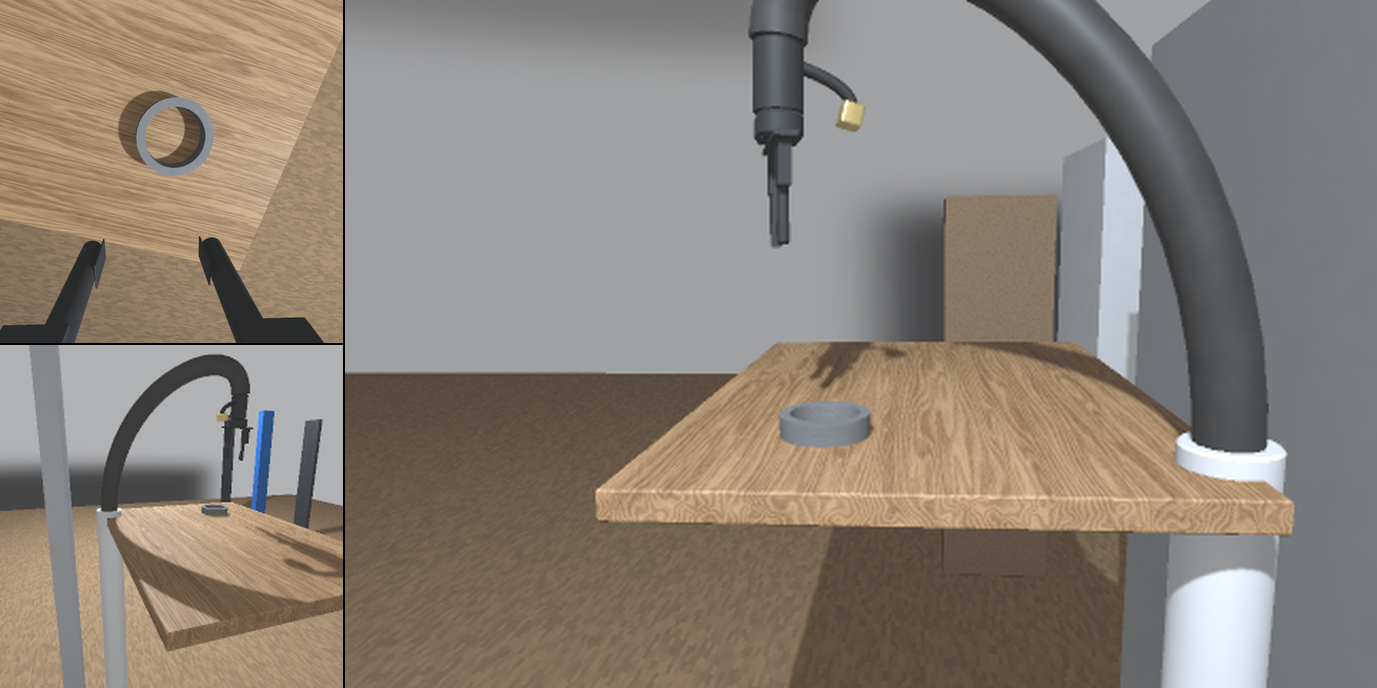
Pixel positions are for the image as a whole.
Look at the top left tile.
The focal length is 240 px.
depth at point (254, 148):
35.3 cm.
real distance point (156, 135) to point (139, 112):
3.7 cm.
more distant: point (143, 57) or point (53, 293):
Point (53, 293).
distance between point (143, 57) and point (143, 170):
14.2 cm.
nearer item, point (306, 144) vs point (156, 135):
Point (156, 135).
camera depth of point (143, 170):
33.4 cm.
